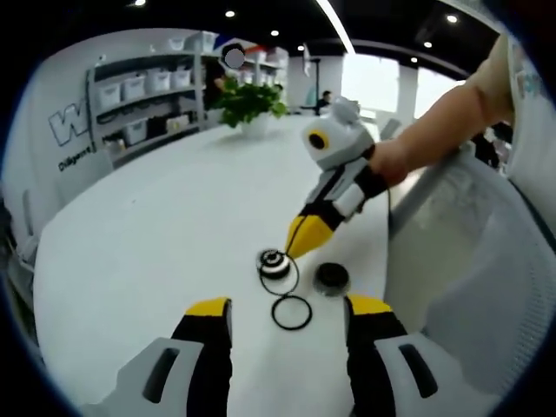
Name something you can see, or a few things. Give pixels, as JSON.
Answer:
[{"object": "loose ring", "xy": [291, 313]}]

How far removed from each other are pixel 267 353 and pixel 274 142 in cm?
76.5

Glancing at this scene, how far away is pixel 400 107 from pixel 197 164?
5134 mm

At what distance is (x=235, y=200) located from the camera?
0.376 meters

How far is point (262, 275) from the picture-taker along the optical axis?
223 millimetres

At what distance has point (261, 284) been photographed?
217mm

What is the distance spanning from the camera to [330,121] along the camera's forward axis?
0.610 ft

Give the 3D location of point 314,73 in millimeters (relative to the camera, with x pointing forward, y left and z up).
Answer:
(3545, -722, 3460)

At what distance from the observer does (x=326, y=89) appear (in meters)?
3.991

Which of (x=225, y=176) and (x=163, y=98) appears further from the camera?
(x=163, y=98)

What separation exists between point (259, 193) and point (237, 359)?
0.323m

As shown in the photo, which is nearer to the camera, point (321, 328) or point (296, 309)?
point (321, 328)

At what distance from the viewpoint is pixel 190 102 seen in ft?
7.076

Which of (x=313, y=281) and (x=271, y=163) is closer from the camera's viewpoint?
(x=313, y=281)

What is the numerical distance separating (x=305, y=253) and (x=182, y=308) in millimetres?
164

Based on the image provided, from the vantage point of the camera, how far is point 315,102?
1841mm

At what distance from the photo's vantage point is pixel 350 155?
0.651 ft

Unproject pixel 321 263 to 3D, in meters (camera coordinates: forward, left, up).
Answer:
(0.244, -0.050, -0.068)
